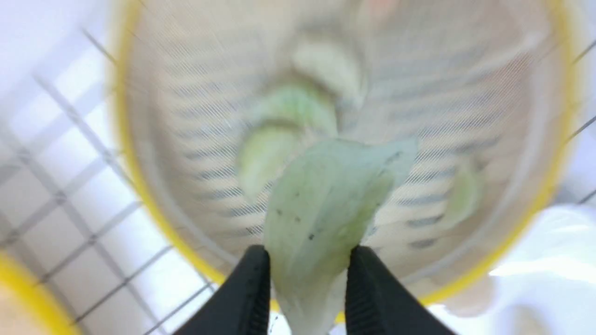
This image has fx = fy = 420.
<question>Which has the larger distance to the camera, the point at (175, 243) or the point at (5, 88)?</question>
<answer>The point at (5, 88).</answer>
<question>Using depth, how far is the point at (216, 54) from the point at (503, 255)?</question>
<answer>218 mm.</answer>
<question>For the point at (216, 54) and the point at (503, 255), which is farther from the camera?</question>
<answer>The point at (216, 54).</answer>
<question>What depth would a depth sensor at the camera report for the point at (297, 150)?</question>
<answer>272 mm.</answer>
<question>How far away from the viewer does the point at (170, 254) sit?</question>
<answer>318 mm.</answer>
